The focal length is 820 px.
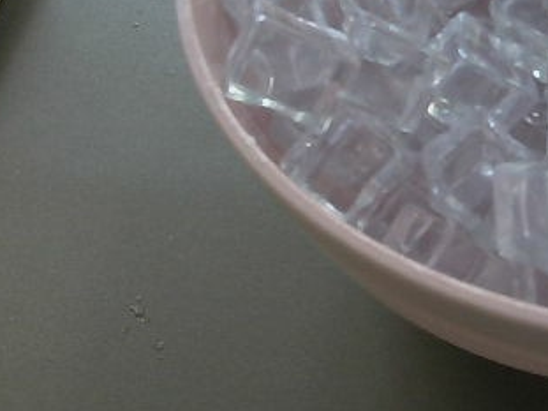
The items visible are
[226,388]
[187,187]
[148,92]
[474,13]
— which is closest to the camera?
[474,13]

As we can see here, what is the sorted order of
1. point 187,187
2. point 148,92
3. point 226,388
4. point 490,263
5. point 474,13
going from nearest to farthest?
point 490,263
point 474,13
point 226,388
point 187,187
point 148,92

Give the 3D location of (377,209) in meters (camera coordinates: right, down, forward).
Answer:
(0.023, 0.001, 0.179)

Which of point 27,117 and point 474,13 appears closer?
point 474,13

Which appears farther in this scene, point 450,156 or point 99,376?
point 99,376

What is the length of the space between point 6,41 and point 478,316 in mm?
247

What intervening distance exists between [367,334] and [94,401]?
0.08 metres

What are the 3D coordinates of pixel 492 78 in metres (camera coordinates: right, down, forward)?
(0.052, -0.030, 0.189)

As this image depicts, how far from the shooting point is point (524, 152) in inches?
7.36

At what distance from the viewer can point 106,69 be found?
0.31m

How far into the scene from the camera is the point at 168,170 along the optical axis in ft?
0.91

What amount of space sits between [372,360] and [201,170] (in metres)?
0.09

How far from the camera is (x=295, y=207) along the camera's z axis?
14.7 cm

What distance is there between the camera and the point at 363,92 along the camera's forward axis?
18.7 centimetres

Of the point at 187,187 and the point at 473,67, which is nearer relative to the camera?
the point at 473,67

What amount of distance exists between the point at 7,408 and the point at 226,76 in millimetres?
124

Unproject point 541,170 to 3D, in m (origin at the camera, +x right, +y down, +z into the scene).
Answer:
(0.058, -0.008, 0.174)

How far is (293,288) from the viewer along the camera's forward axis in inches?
9.69

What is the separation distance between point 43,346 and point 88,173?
0.198 ft

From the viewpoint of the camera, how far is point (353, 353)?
23.2 cm

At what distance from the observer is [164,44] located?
1.014 feet

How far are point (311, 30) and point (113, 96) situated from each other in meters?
0.13

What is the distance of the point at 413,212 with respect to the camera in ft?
0.59
